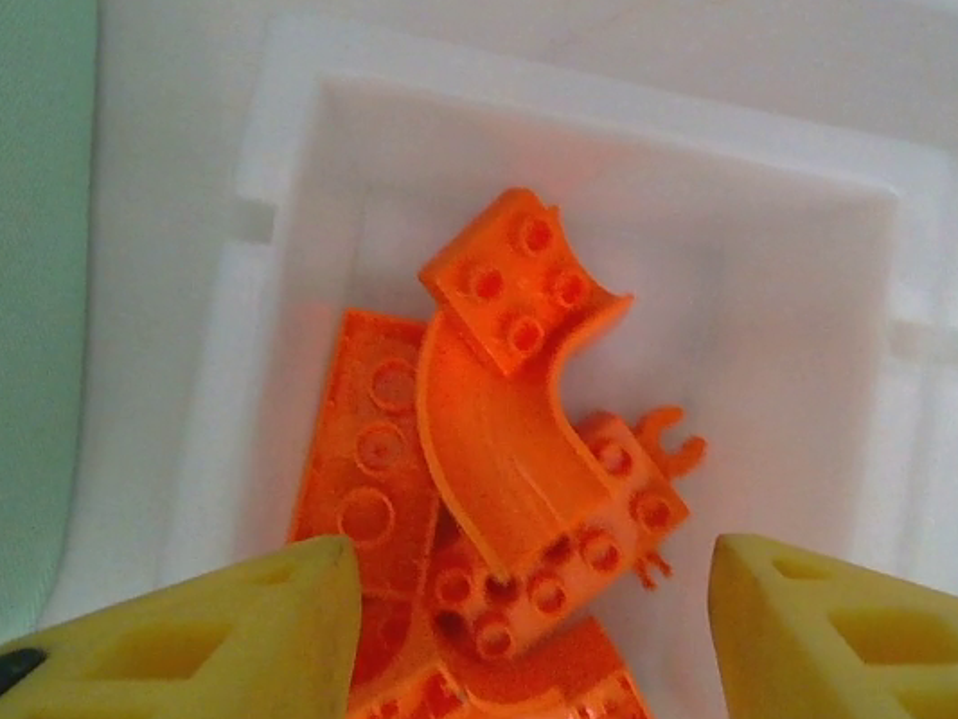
Prompt: If the image were flipped horizontally, which would be further left, the glossy orange lego at (367, 486) or the curved orange lego at (514, 473)?
[1] the curved orange lego
[2] the glossy orange lego
Response: 1

Prompt: A hand sweeping in sideways from the left side of the frame would come level with which one first, the glossy orange lego at (367, 486) or the curved orange lego at (514, 473)?
[1] the curved orange lego
[2] the glossy orange lego
Response: 2

